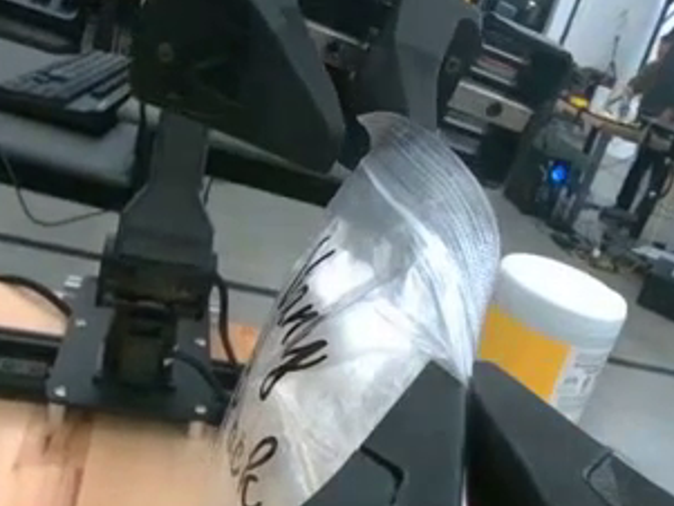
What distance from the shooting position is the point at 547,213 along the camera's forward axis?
5.06 m

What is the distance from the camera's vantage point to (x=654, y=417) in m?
2.84

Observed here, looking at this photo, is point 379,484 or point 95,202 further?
point 95,202

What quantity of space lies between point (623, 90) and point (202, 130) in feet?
17.25

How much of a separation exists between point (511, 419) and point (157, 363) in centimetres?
55.0

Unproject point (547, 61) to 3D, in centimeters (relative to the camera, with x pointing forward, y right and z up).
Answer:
(24.3, 7.2, 6.5)

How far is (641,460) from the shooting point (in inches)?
98.00

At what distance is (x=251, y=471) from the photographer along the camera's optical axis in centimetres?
11.4

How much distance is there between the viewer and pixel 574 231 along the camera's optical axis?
481.6 centimetres

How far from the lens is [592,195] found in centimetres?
510.6

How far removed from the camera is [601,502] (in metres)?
0.06

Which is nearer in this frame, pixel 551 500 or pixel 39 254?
pixel 551 500

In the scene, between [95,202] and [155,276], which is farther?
[95,202]

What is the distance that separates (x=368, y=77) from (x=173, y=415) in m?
0.44

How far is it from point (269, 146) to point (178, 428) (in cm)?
47.5

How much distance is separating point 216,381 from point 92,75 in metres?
0.73

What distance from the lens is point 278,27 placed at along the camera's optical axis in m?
0.17

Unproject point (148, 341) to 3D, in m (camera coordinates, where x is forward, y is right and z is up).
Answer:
(0.592, -0.148, -0.071)

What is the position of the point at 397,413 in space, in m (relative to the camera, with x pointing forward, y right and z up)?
(0.084, 0.007, -0.019)

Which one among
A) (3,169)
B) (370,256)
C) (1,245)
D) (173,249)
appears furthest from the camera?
(1,245)

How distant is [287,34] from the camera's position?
174mm

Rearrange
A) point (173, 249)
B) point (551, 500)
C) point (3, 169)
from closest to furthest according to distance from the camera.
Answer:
point (551, 500)
point (173, 249)
point (3, 169)

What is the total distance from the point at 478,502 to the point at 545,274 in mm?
504
